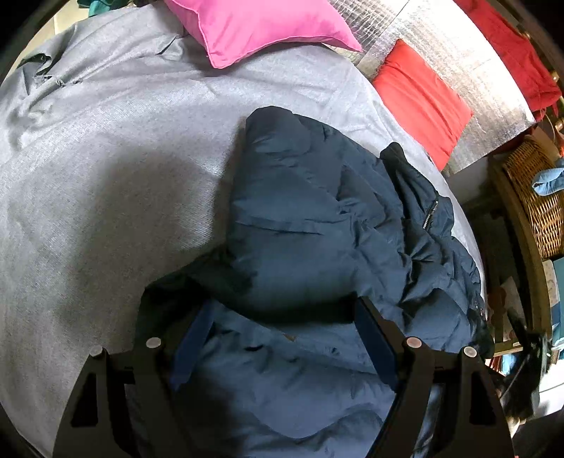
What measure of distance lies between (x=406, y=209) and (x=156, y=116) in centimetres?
29.8

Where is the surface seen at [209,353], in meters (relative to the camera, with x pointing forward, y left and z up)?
(0.110, 0.042, -0.067)

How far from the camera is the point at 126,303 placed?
0.103 meters

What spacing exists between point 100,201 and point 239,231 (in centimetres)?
11.0

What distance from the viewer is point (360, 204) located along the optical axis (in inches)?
6.20

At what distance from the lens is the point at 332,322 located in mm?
114

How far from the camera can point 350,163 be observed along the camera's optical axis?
0.701ft

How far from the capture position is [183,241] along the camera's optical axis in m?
0.134

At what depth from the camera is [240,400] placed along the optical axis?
0.339 feet

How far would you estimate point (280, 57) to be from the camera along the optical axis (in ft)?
0.908

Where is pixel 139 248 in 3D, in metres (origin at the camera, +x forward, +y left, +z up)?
(0.118, 0.092, -0.005)

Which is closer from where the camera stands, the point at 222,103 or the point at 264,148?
the point at 264,148

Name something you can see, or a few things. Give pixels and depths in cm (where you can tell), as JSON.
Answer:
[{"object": "red cushion", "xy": [419, 98], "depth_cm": 46.9}, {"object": "wicker basket", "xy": [528, 191]}, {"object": "grey bedspread", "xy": [105, 175], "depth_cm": 12.0}, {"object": "silver quilted mat", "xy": [458, 59]}, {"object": "pink pillow", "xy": [261, 25]}, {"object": "navy puffer jacket", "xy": [300, 225], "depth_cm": 12.6}]

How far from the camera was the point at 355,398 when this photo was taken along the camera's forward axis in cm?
12.3

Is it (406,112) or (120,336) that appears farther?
(406,112)

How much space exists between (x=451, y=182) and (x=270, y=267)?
3.592ft

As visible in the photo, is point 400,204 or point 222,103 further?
point 400,204

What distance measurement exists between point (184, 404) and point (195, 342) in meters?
0.060
